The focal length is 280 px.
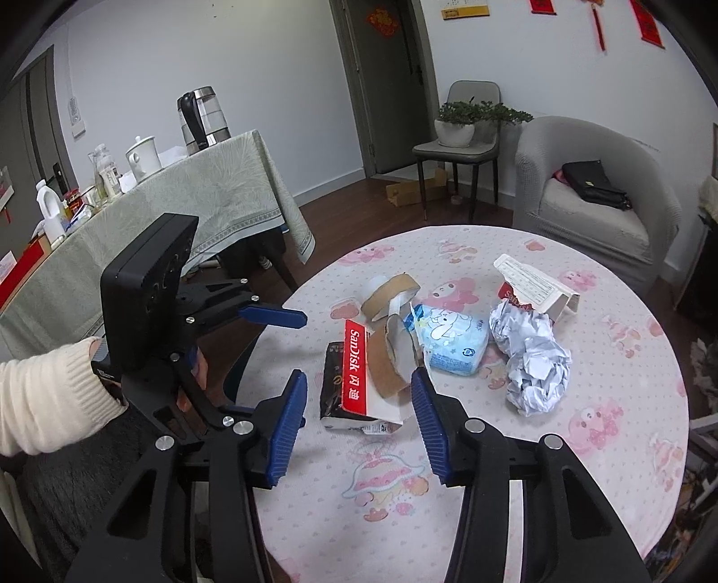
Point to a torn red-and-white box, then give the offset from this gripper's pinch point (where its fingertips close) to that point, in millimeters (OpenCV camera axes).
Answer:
[355,374], offset (-3, 10, 48)

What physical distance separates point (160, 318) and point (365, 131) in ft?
8.20

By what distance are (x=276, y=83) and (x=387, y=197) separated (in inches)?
48.88

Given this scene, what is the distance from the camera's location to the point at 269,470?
6.3cm

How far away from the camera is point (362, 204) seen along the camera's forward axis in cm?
189.2

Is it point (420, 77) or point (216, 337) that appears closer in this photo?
point (216, 337)

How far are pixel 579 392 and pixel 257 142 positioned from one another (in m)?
0.81

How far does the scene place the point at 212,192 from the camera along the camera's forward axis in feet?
2.00

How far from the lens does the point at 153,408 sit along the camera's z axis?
0.389 ft

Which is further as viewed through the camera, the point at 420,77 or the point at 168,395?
the point at 420,77

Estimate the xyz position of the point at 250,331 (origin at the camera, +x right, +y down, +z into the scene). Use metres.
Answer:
(-0.450, 0.121, 1.089)

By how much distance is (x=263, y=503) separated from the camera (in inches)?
6.16

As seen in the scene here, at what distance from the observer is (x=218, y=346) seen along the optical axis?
3.463 ft

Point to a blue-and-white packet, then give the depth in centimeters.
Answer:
(453, 337), 23.0 centimeters

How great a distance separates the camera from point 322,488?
16.4 cm

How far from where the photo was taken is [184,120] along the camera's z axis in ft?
1.80

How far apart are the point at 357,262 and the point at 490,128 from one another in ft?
4.62

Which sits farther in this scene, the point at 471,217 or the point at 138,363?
the point at 471,217

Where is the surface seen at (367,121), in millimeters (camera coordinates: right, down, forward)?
(78, -1589, 2038)
